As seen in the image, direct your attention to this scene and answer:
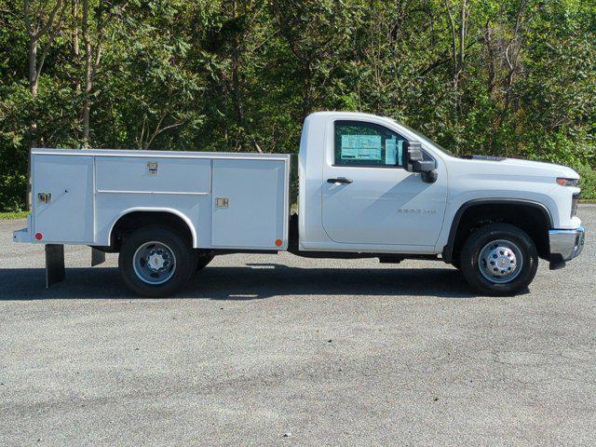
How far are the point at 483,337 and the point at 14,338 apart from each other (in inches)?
172

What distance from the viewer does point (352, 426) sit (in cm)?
493

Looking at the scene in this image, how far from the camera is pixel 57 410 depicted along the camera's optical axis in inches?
209

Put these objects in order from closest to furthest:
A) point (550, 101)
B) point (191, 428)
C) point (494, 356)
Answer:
1. point (191, 428)
2. point (494, 356)
3. point (550, 101)

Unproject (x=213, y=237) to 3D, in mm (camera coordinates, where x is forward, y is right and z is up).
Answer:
(8938, -973, -156)

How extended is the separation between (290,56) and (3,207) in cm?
1002

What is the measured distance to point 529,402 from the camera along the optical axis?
5414 millimetres

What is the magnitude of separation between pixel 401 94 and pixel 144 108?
273 inches

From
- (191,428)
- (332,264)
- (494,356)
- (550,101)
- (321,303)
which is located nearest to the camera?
(191,428)

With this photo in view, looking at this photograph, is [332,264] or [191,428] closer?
[191,428]

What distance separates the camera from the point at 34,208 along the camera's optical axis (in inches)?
352

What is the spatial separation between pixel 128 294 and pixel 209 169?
1.86 meters

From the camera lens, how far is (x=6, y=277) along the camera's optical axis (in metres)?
10.5

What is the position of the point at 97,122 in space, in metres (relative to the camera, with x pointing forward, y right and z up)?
(22.19, -5.75, 2.90)

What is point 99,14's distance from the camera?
62.9ft

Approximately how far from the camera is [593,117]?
24375mm

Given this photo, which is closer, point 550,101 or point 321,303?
point 321,303

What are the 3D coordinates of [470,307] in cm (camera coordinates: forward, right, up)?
(851, 190, -93)

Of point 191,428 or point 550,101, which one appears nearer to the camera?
point 191,428

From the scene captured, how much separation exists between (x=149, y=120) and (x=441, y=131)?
8308mm

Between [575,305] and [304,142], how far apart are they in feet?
11.7

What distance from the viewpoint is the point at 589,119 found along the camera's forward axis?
24344 millimetres

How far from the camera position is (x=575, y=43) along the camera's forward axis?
73.5ft
